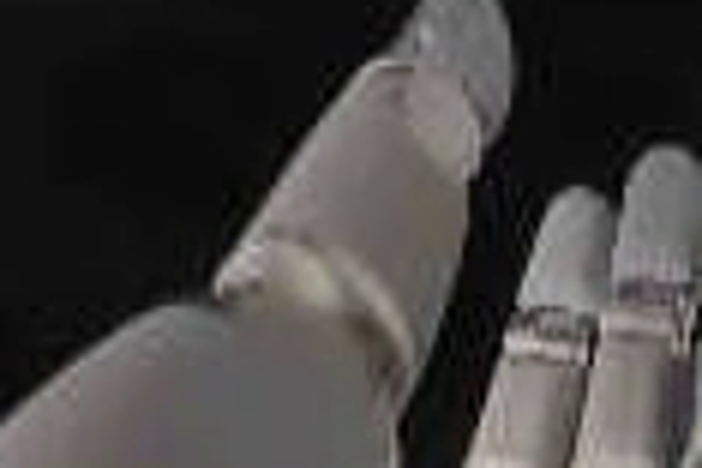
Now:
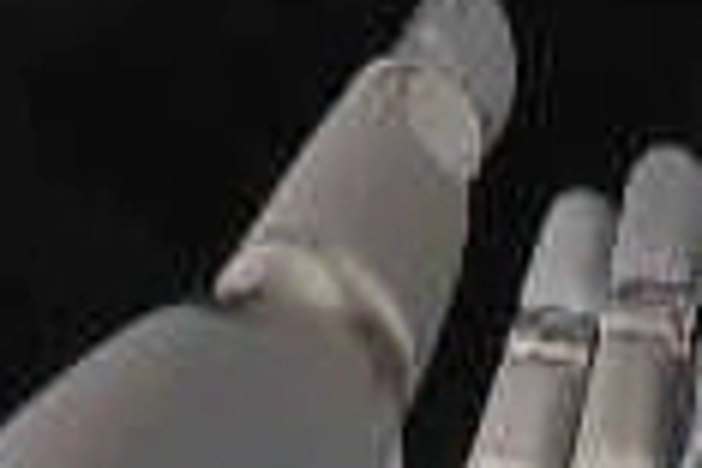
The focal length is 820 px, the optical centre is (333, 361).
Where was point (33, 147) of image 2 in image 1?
[53, 154]
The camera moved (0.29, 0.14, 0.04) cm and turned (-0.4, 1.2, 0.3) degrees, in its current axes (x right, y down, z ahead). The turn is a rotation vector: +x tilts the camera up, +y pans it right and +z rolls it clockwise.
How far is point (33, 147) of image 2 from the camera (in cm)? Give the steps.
Same point in image 1: (53, 154)
Lens distortion: too large to triangulate
Estimated depth ~ 81.6 cm
